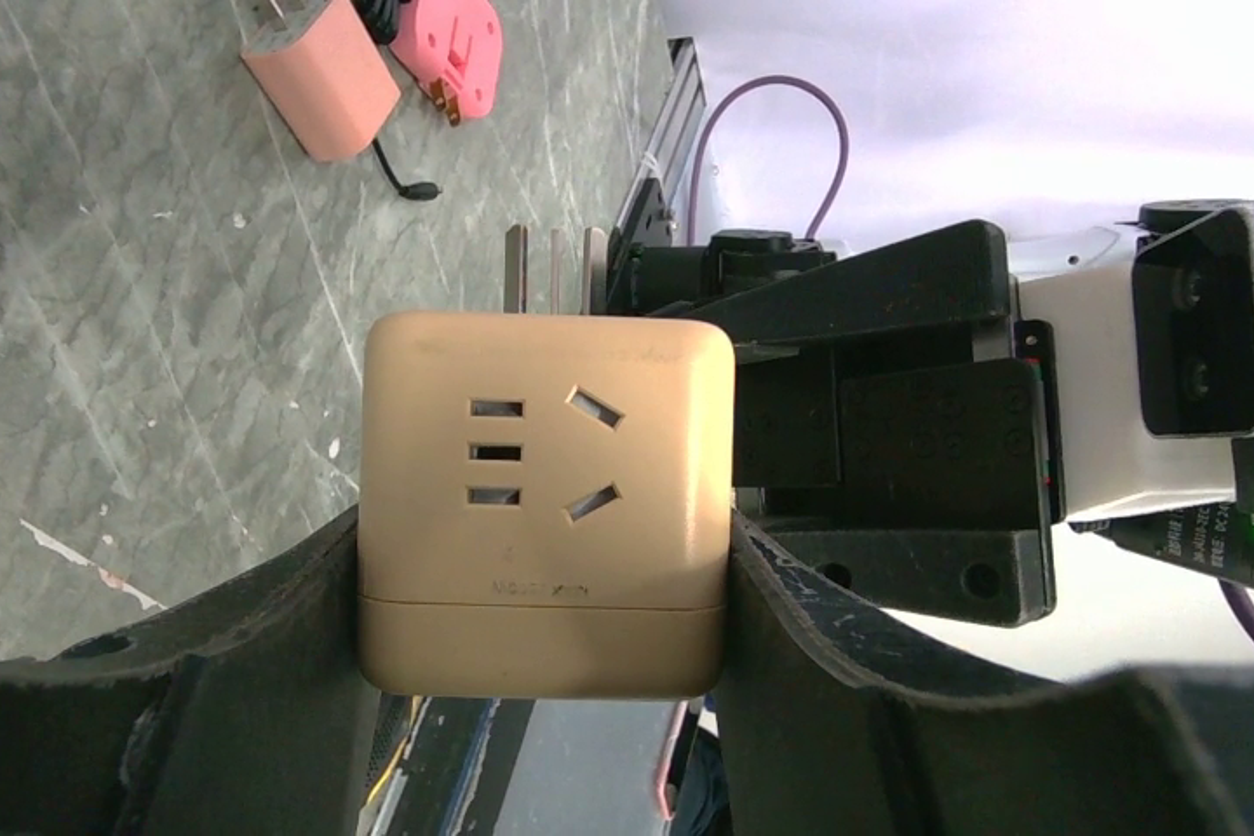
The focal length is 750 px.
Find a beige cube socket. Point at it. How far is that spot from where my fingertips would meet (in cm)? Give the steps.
Where the fingertips would meet: pixel (554, 511), depth ≈ 14.9 cm
Beige cube socket: pixel (542, 532), depth ≈ 11.0 cm
Forward = object depth - fingertip depth = 11.0 - 14.9 = -3.9 cm
Right of the fingertips ≈ 0.0 cm
Down from the fingertips ≈ -0.1 cm
Total distance = sqrt(forward^2 + right^2 + down^2) = sqrt((-3.9)^2 + 0.0^2 + (-0.1)^2) = 3.9 cm
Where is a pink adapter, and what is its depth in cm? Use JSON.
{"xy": [450, 39], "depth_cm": 33.3}
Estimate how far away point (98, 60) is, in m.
0.207
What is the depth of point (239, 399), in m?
0.260
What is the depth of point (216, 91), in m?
0.243
